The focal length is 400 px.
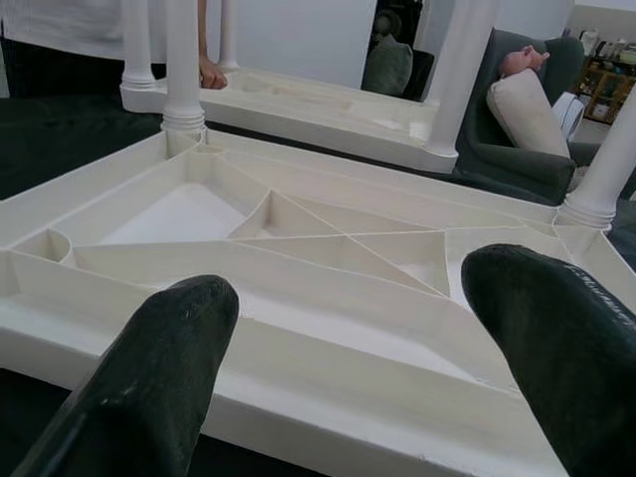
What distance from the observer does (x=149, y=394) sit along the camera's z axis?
0.196ft

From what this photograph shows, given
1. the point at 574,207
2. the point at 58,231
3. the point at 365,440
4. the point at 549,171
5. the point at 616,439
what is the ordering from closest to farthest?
1. the point at 616,439
2. the point at 365,440
3. the point at 58,231
4. the point at 574,207
5. the point at 549,171

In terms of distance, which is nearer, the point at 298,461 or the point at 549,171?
the point at 298,461

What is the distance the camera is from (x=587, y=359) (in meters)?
0.064

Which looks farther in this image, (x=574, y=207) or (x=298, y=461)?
(x=574, y=207)

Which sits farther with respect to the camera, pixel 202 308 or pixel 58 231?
pixel 58 231

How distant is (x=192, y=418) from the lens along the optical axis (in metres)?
0.076

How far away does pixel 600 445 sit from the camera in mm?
62

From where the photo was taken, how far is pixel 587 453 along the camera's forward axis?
0.214ft

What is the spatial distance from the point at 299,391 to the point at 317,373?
0.011m

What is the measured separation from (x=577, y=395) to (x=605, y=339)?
12 mm

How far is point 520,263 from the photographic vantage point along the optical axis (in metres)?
0.083

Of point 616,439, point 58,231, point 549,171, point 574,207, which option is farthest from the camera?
point 549,171

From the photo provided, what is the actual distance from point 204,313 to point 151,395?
2.3 cm

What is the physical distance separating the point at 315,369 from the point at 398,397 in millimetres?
36

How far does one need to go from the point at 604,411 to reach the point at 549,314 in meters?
0.017

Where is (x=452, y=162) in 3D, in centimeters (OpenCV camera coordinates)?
(19.5, -9.4, 57.1)

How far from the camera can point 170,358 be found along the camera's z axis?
66mm

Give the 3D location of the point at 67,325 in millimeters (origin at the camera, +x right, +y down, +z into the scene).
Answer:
(-117, 46, 191)

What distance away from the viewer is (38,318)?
0.632ft

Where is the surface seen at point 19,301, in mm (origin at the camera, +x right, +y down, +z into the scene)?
(-149, 37, 204)

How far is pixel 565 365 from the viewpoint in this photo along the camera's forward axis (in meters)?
0.069

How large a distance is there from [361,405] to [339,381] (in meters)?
0.013
